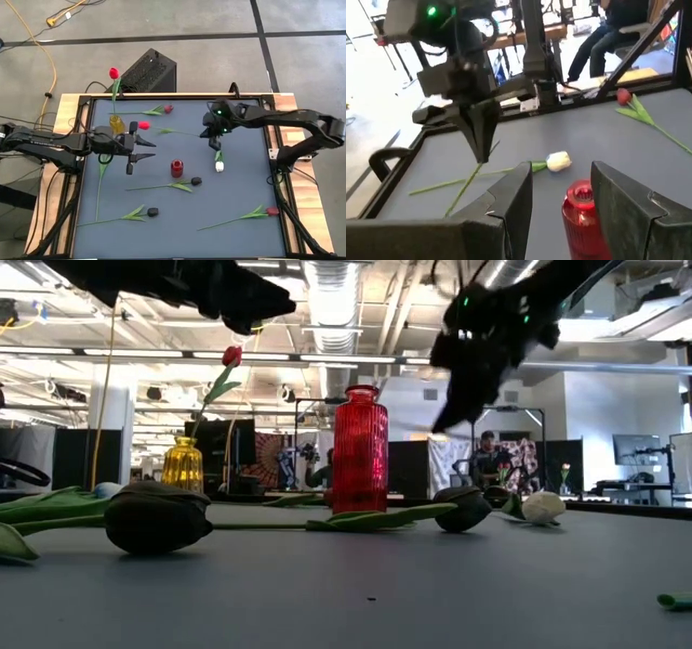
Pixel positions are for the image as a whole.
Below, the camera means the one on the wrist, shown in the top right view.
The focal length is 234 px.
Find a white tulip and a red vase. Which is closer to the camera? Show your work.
White tulip: pixel (558, 162), depth ≈ 43.7 cm
Red vase: pixel (580, 209), depth ≈ 22.2 cm
Compare the depths: 22.2 < 43.7
Answer: red vase
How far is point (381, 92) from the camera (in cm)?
397.4
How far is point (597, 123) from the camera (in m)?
0.565
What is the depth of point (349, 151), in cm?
249.2
